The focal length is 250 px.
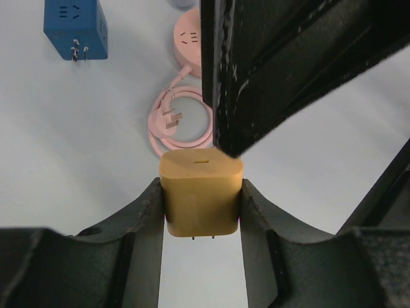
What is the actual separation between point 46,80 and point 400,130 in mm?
514

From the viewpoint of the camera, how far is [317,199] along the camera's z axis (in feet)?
1.093

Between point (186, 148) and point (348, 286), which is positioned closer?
point (348, 286)

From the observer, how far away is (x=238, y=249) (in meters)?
0.305

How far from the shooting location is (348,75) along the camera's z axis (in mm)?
78

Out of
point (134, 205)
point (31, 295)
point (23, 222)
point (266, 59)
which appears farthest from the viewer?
point (23, 222)

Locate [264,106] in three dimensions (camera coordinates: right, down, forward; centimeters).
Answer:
(2.1, -1.8, 9.0)

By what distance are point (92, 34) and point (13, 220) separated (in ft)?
0.777

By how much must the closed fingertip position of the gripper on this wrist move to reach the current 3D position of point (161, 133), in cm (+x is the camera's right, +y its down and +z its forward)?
(-5.4, -4.6, 15.6)

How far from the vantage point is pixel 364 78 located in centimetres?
39.3

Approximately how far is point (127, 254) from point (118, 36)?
36.6cm

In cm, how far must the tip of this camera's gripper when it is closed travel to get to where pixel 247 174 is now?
18.9

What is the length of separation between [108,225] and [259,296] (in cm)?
6.1

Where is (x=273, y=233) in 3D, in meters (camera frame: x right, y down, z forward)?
(0.020, 0.023, 0.074)

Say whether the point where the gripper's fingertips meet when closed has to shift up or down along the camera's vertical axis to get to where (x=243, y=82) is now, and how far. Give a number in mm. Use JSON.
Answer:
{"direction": "up", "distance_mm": 43}

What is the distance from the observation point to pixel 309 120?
1.186ft

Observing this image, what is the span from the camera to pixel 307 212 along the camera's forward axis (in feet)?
1.073

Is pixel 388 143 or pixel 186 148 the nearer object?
pixel 186 148

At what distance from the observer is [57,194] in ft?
0.969

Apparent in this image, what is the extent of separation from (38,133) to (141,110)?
13.0cm

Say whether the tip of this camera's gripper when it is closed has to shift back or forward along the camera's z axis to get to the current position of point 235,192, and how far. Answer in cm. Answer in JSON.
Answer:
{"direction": "back", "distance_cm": 2.0}

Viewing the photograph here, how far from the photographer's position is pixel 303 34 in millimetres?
78

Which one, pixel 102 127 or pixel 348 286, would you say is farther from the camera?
pixel 102 127

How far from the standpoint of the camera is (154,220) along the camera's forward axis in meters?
0.105

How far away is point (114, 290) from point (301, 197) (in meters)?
0.304

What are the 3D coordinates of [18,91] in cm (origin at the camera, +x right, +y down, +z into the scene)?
(-24.4, -8.4, 32.1)

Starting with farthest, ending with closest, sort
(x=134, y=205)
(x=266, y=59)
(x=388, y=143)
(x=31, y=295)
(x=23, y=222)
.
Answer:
(x=388, y=143)
(x=23, y=222)
(x=134, y=205)
(x=266, y=59)
(x=31, y=295)
